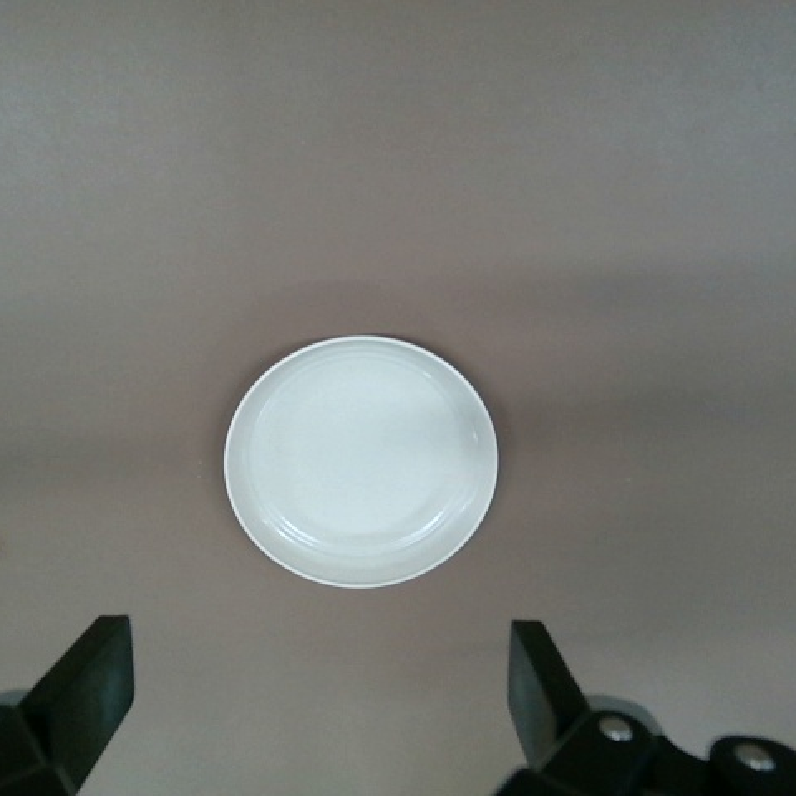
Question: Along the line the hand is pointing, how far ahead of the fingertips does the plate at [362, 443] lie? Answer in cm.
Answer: 31.6 cm

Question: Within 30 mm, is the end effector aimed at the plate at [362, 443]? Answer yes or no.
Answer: Yes

